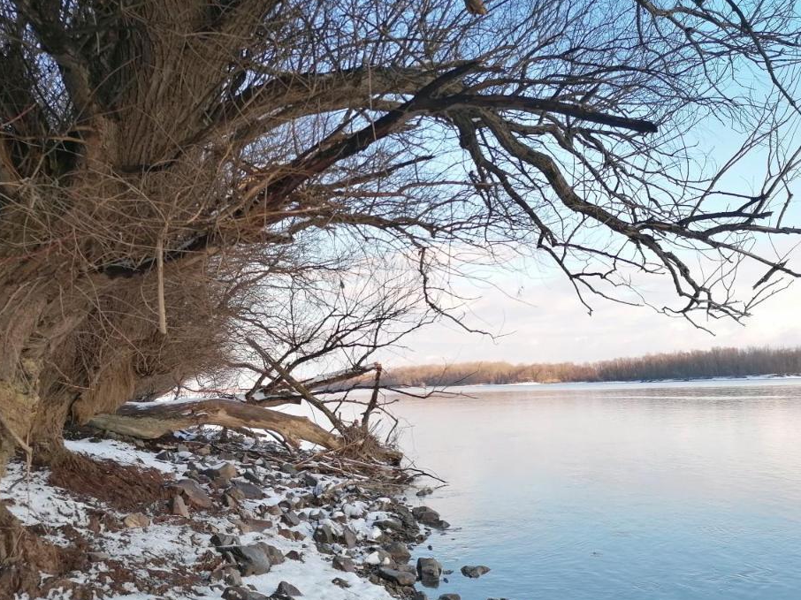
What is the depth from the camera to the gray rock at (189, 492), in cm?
618.8
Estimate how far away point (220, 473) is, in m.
7.34
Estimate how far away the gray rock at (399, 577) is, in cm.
571.5
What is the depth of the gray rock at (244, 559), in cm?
502.3
